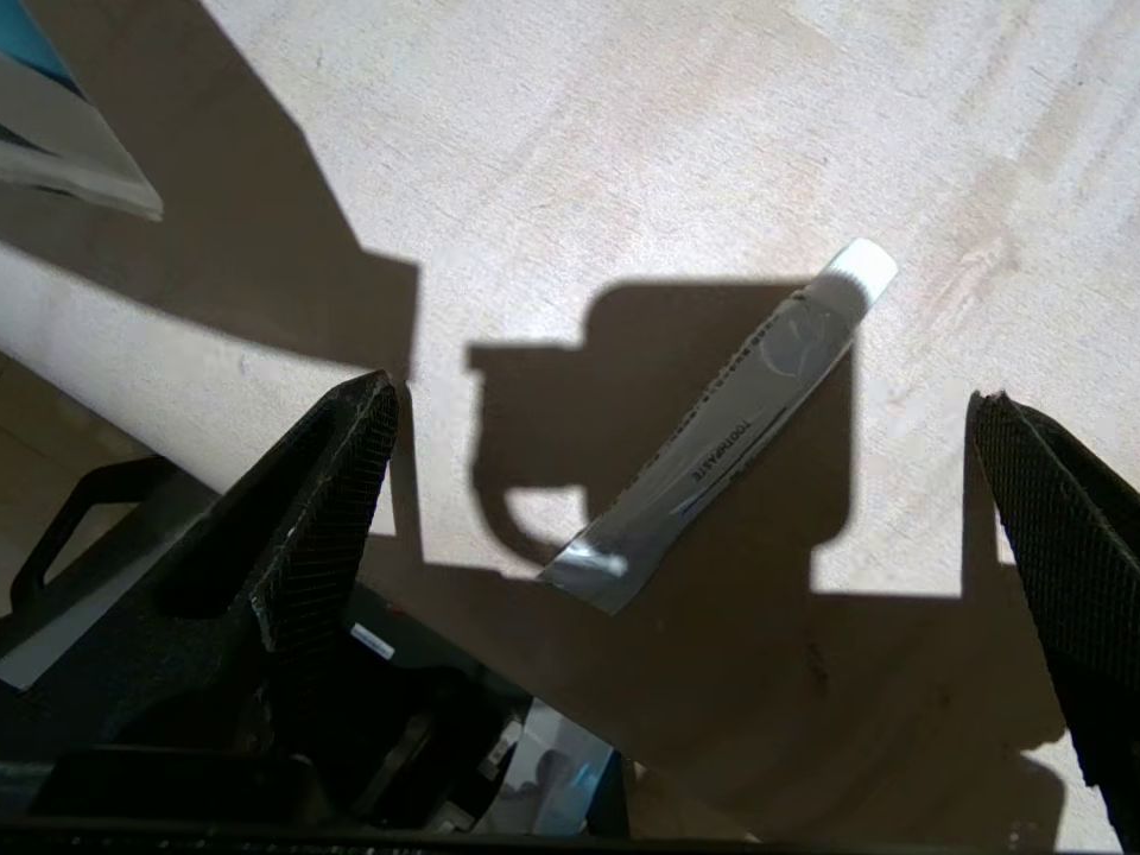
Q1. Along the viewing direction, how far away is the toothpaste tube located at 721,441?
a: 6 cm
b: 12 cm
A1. b: 12 cm

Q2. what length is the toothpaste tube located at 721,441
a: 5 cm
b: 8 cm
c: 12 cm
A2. b: 8 cm

